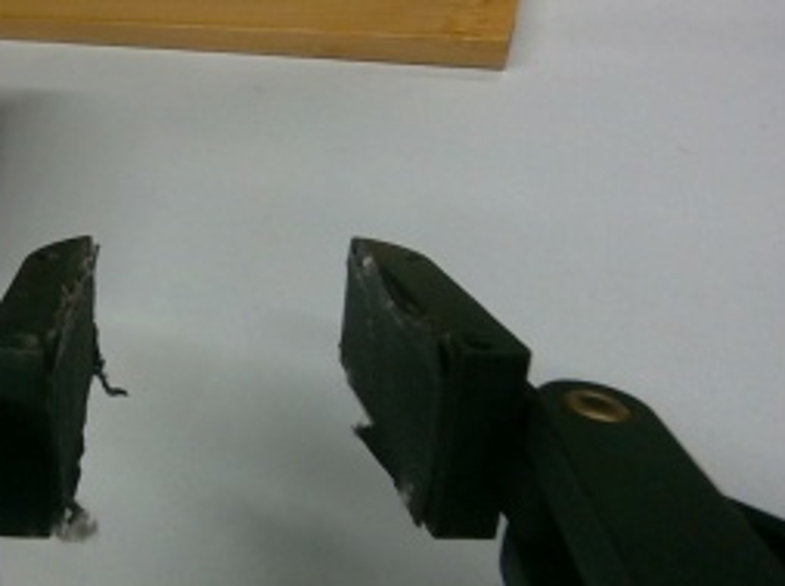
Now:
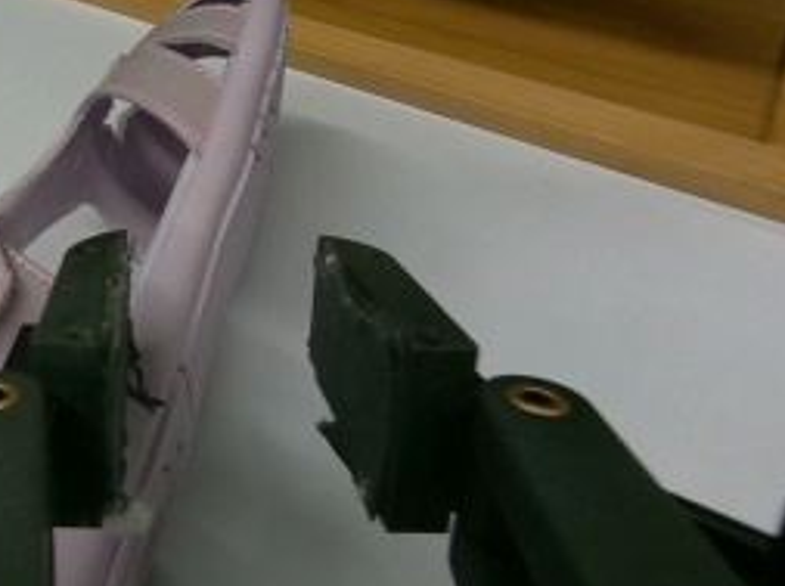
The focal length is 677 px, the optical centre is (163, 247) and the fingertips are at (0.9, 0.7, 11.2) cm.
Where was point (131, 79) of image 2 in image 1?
out of view
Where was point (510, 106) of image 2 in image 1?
[215, 24]
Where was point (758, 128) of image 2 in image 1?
out of view
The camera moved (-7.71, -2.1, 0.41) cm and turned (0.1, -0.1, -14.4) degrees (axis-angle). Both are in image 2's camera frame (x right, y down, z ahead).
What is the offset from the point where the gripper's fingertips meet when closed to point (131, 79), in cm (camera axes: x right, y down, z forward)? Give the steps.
Same point in image 1: out of view, so can't triangulate
Depth by eye ≈ 14.0 cm
Right of the camera = (x − centre x) × depth ÷ focal length = (131 − 163) × 14.0 ÷ 677 = -0.7 cm
Down from the camera = (y − centre y) × depth ÷ focal length = (79 − 247) × 14.0 ÷ 677 = -3.5 cm
Offset = (right, down, depth) − fingertips = (-0.7, -3.5, 14.0) − (0.9, 0.7, 11.2) = (-1.6, -4.2, 2.8) cm
Between the fingers? no
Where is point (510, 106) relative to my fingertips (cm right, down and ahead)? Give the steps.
Same point in image 1: (215, 24)
Lens distortion: small
Corrected for the turn = (215, 24) rotated by (-0.1, 0.1, 14.4) degrees = (270, 45)
Disparity in x = 270 − 510 = -240 px
Pixels from centre = 270 − 163 = 107 px
Depth = (focal length × move right − pixels from centre × move ahead) ÷ disparity = (677 × (-7.71) − 107 × 0.41) ÷ (-240) = (-5219.67 − 43.87) ÷ (-240) = -5263.54 ÷ (-240) = 21.9 cm
Right of the camera = (x − centre x) × depth ÷ focal length = (510 − 163) × 21.9 ÷ 677 = 11.2 cm
Down from the camera = (y − centre y) × depth ÷ focal length = (106 − 247) × 21.9 ÷ 677 = -4.6 cm
Offset = (right, down, depth) − fingertips = (11.2, -4.6, 21.9) − (0.9, 0.7, 11.2) = (10.3, -5.3, 10.7) cm
Between the fingers? no
